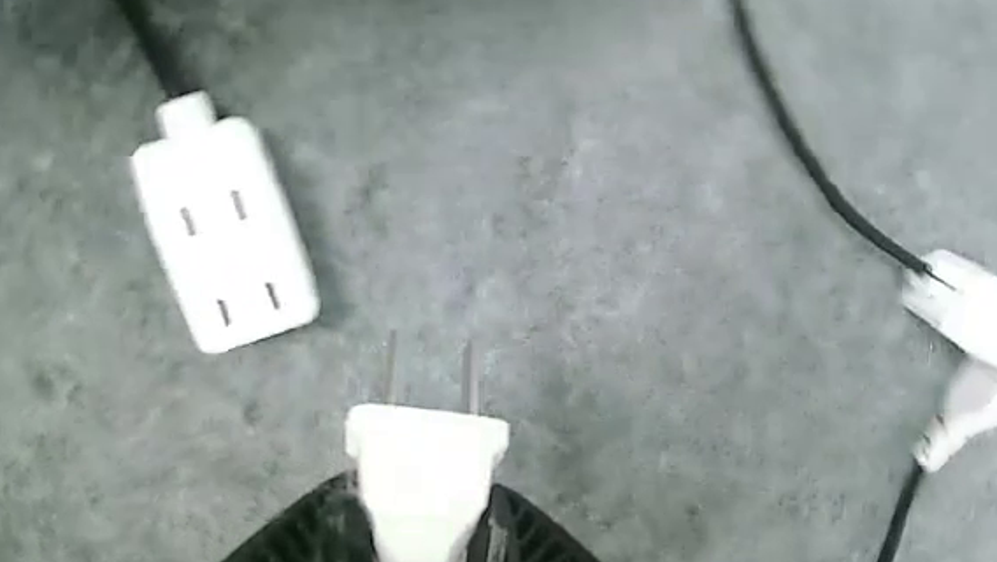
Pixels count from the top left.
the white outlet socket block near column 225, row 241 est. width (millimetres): 32
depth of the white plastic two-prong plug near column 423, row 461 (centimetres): 12.0
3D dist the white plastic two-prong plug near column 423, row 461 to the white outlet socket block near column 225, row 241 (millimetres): 92
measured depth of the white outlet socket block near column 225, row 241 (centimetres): 18.3
